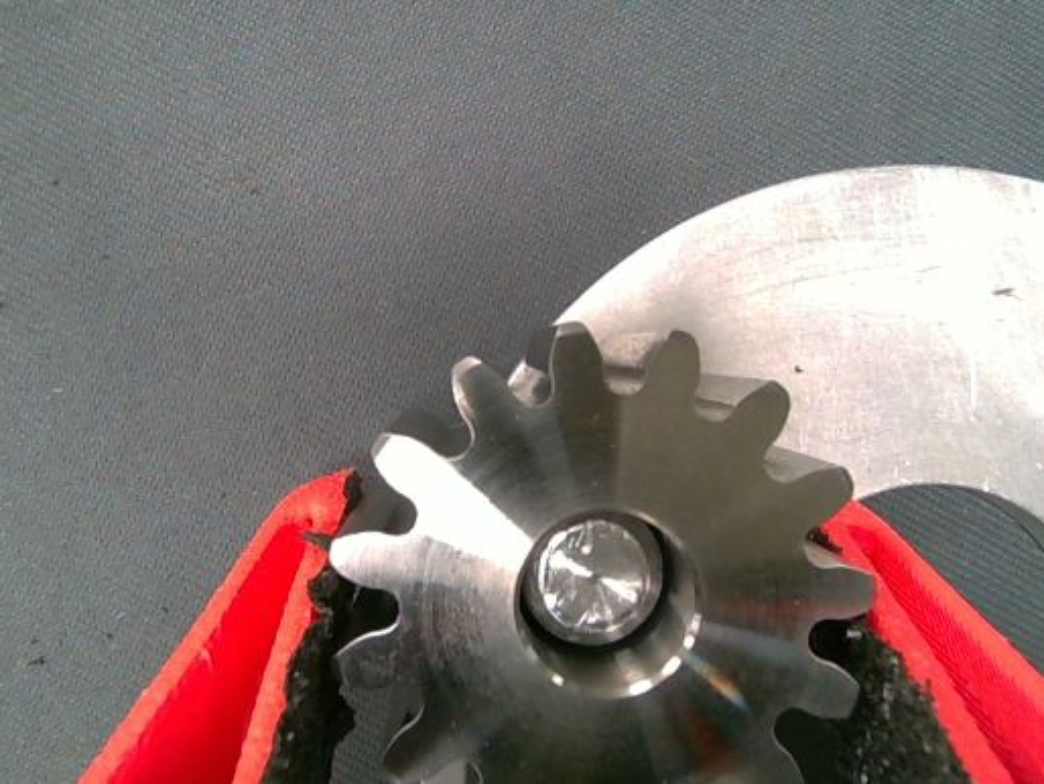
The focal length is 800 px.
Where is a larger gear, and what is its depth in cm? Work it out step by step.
Position in the image: (531, 703)
Edge pixels: (332, 555), (829, 555)
Span in pixels = 829 - 332 = 497 px
True span ≈ 4.5 cm
Depth = focal length · true span / span in pixels = 800 · 4.5 / 497 = 7.2 cm
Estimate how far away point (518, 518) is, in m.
0.070
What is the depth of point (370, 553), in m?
0.071
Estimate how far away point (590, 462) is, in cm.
7.1
